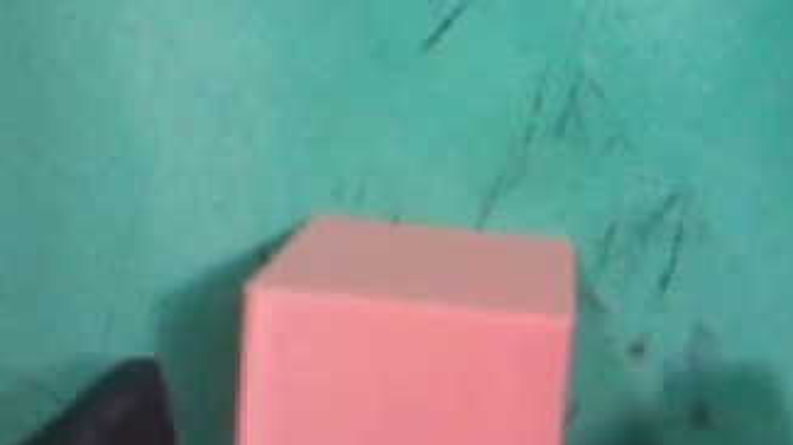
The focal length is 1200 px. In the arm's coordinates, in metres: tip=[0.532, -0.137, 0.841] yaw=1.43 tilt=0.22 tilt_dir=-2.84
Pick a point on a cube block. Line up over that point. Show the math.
Cube block: at (407, 424)
Spot straight below the gripper: (500, 364)
Gap right in the image: about -0.009 m
Gap up in the image: about -0.003 m
Image right, in the arm's axes = (cos(yaw), sin(yaw)) = (cos(1.43), sin(1.43)) = (0.140, 0.990)
Image up, in the arm's axes = (-sin(yaw), cos(yaw)) = (-0.990, 0.140)
Move = gap right * image right + gap up * image up = -0.009 * (0.140, 0.990) + (-0.003) * (-0.990, 0.140) = (0.002, -0.009) m
Target = tip + move = (0.532, -0.137) + (0.002, -0.009) = (0.534, -0.146) m
Distance to move = sqrt(0.002^2 + (-0.009)^2) = 0.009 m
Lined up before moving (within 0.02 m)? 0.009 < 0.02, so yes
